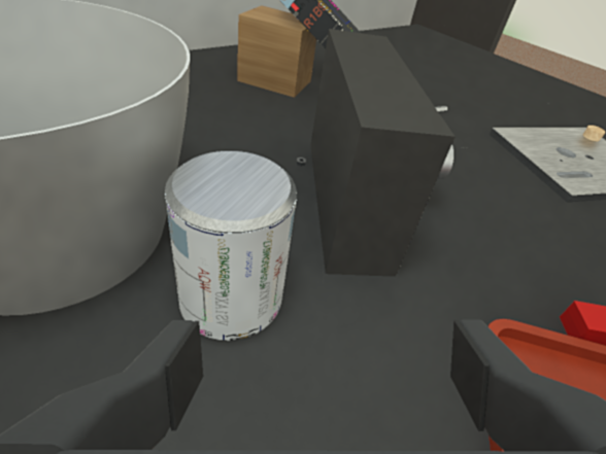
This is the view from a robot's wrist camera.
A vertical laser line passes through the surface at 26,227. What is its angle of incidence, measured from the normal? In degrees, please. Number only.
79
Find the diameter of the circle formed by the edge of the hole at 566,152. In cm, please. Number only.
2.8
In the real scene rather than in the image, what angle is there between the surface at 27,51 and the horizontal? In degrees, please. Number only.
80
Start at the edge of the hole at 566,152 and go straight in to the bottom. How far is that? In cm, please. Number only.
0.5
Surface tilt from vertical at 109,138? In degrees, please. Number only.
6
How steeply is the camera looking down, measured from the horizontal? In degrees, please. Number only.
42
